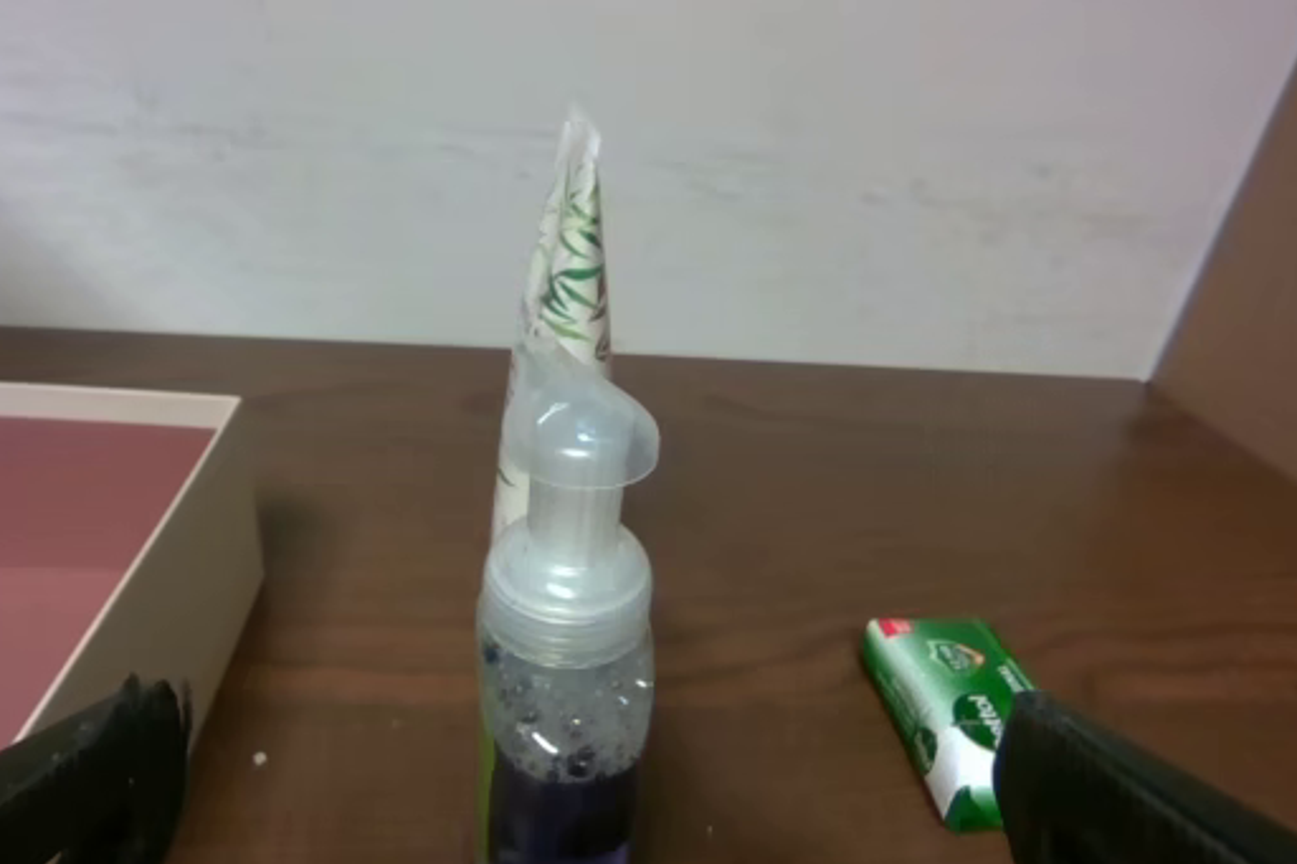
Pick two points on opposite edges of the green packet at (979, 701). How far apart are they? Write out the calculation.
Physical size ≈ 5.3 cm
Edges: (903, 739), (1026, 679)
Size in pixels = sqrt((1026 - 903)^2 + (739 - 679)^2) = 137 px
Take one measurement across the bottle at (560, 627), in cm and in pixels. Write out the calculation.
Physical size ≈ 4.1 cm
Edges: (479, 626), (649, 629)
Size in pixels = sqrt((649 - 479)^2 + (629 - 626)^2) = 170 px
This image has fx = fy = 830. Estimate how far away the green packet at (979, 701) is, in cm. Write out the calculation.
Distance = focal length * physical size / size in pixels = 830 * 5.3 / 137 = 32.1 cm
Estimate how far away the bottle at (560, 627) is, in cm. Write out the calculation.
Distance = focal length * physical size / size in pixels = 830 * 4.1 / 170 = 20.0 cm
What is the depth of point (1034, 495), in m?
0.498
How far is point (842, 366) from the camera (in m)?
0.641
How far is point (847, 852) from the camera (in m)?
0.280
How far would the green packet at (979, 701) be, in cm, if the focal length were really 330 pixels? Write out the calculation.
Distance = focal length * physical size / size in pixels = 330 * 5.3 / 137 = 12.8 cm
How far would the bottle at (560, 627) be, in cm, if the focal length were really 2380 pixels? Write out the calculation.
Distance = focal length * physical size / size in pixels = 2380 * 4.1 / 170 = 57.4 cm
